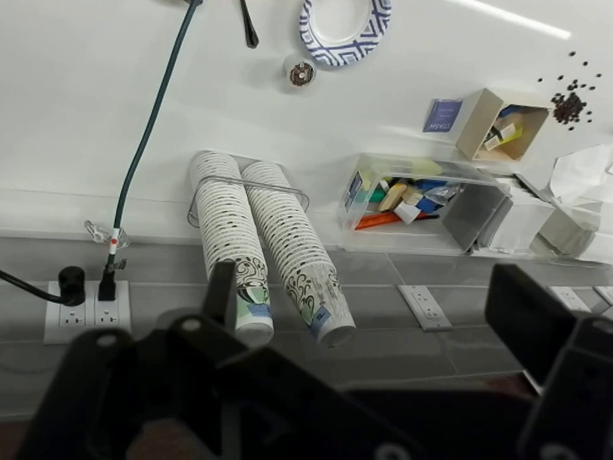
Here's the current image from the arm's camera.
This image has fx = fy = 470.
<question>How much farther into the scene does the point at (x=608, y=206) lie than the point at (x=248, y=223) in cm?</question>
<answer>63.8</answer>
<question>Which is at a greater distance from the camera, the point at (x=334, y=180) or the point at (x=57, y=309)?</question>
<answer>point at (x=334, y=180)</answer>
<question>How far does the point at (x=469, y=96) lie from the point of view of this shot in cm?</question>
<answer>98.4</answer>
